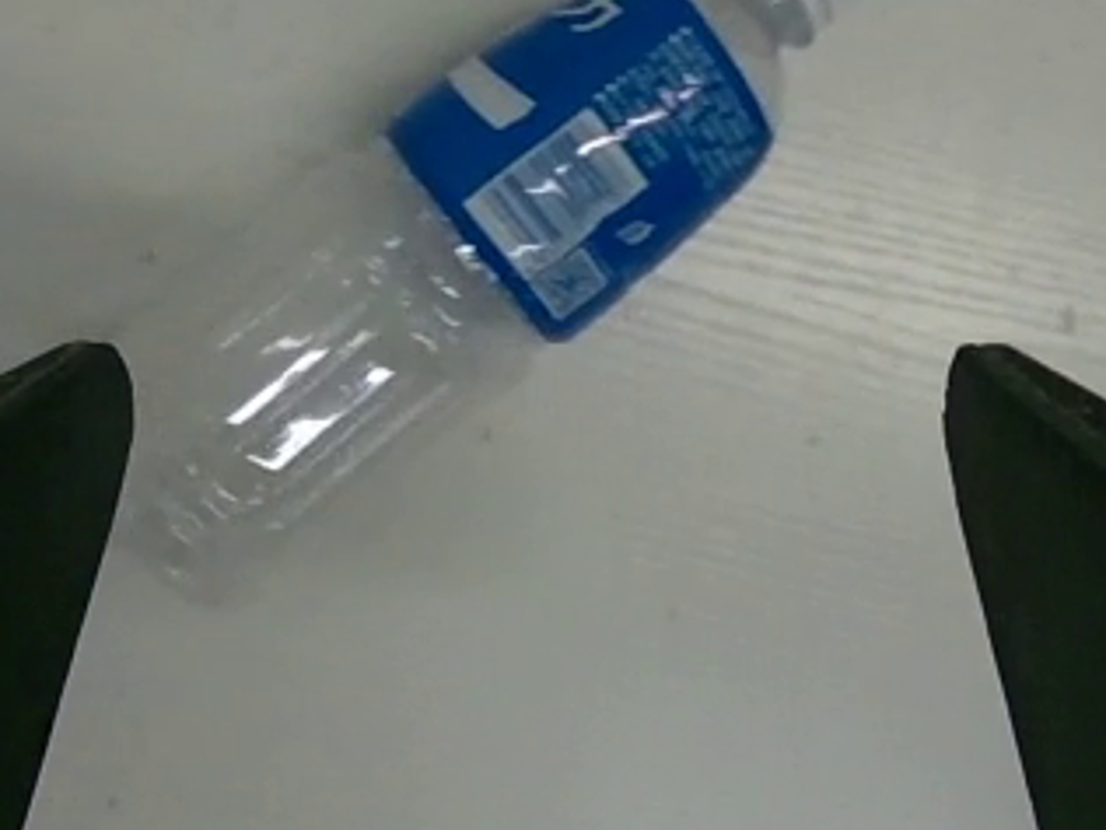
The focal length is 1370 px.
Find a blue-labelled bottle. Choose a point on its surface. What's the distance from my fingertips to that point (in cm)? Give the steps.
Where the fingertips would meet: at (533, 373), depth ≈ 14.9 cm
Blue-labelled bottle: at (526, 124), depth ≈ 27.8 cm
Ahead = object depth - fingertip depth = 27.8 - 14.9 = 12.9 cm
Right of the fingertips ≈ -0.6 cm
Down from the fingertips ≈ -3.6 cm
Straight-line distance = sqrt(ahead^2 + right^2 + down^2) = sqrt(12.9^2 + (-0.6)^2 + (-3.6)^2) = 13.4 cm
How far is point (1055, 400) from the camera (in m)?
0.122
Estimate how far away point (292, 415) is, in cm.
32.9
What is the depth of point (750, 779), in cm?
34.7
